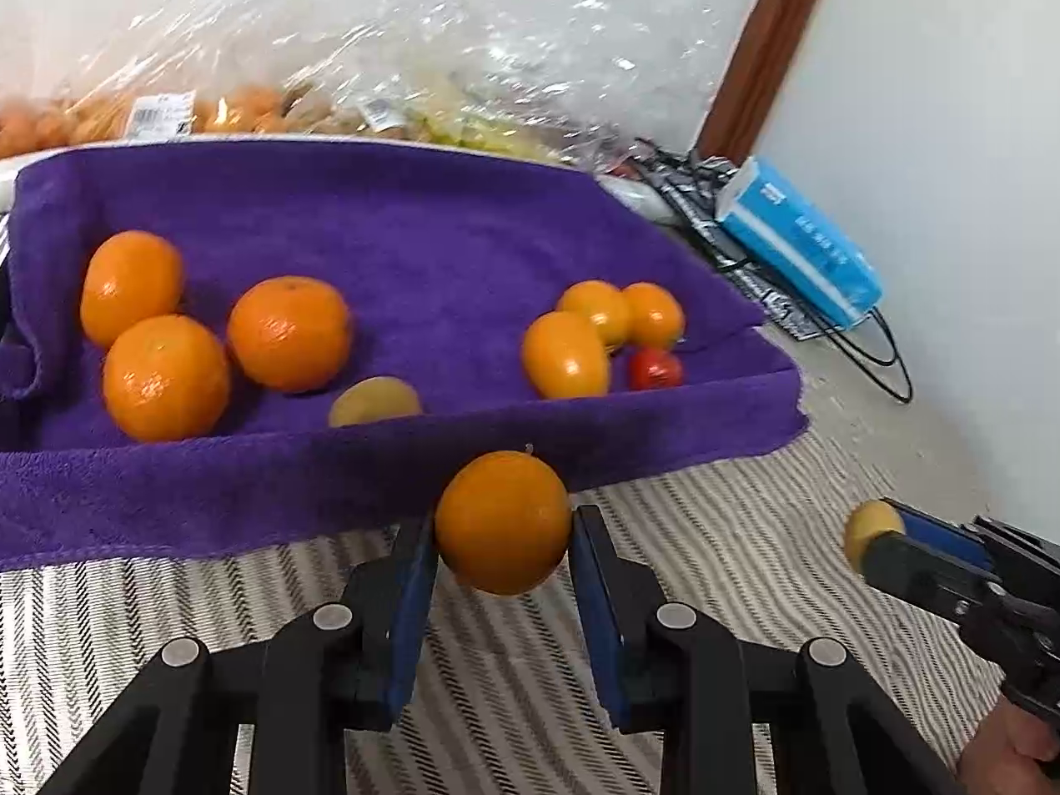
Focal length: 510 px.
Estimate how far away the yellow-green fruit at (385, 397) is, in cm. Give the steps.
Actual size ~ 2.5 cm
Edges: (331, 407), (416, 392)
Apparent size = sqrt((416 - 331)**2 + (407 - 392)**2) = 86 px
Distance = focal length * actual size / apparent size = 510 * 2.5 / 86 = 14.8 cm
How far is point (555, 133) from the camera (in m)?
0.33
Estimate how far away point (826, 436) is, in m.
0.26
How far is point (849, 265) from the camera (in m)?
0.35
